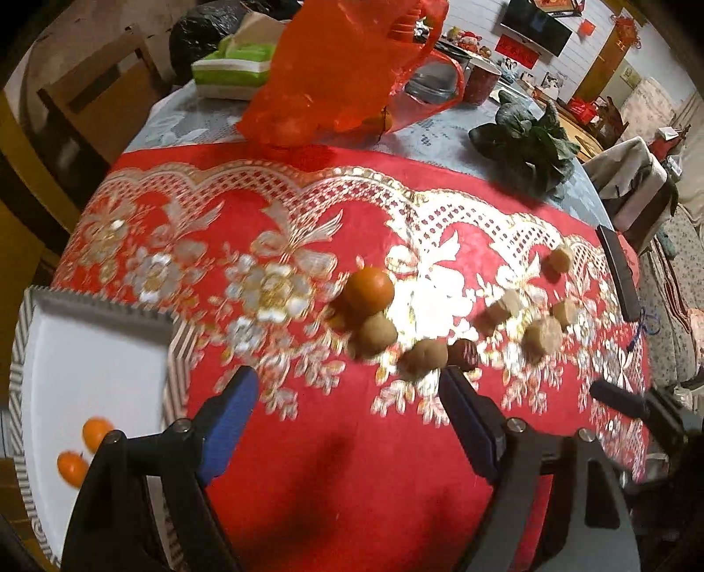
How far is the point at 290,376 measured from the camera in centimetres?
16.9

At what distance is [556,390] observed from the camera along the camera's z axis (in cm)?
18.6

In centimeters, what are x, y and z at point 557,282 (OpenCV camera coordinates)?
(22.8, -1.5, 23.1)

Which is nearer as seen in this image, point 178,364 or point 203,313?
point 178,364

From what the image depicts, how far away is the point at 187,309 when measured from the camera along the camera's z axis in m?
0.175

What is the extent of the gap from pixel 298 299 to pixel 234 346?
0.056m

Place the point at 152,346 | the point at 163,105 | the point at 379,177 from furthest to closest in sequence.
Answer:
the point at 163,105
the point at 379,177
the point at 152,346

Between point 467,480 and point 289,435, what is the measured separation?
0.443ft

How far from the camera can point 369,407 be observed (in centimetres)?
16.8

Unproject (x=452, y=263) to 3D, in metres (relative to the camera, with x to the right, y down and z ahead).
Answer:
(0.088, -0.028, 0.217)

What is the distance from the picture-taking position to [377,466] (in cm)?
15.3

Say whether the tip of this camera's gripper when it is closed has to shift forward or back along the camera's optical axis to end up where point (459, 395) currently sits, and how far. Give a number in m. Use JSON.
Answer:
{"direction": "back", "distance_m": 0.038}

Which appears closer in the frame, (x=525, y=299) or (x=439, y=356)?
(x=439, y=356)

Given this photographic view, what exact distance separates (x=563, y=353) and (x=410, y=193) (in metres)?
0.221

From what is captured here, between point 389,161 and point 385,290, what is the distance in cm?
16.1

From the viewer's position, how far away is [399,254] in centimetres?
21.3

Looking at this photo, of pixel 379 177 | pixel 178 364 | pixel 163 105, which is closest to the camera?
pixel 178 364

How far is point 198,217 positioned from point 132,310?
0.103 metres

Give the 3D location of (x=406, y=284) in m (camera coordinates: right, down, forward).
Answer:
(0.044, -0.009, 0.204)

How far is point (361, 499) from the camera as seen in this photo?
14.3 cm

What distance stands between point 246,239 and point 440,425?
202 mm

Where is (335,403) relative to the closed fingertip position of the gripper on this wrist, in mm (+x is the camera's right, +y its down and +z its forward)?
(-9, 35, 36)

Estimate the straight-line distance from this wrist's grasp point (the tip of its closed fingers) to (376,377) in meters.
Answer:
0.053

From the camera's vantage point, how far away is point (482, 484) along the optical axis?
0.152 m

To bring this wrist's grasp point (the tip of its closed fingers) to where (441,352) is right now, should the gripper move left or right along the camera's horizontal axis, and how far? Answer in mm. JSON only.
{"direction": "right", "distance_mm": 60}

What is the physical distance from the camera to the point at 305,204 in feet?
0.720

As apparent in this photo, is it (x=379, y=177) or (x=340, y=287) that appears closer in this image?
(x=340, y=287)
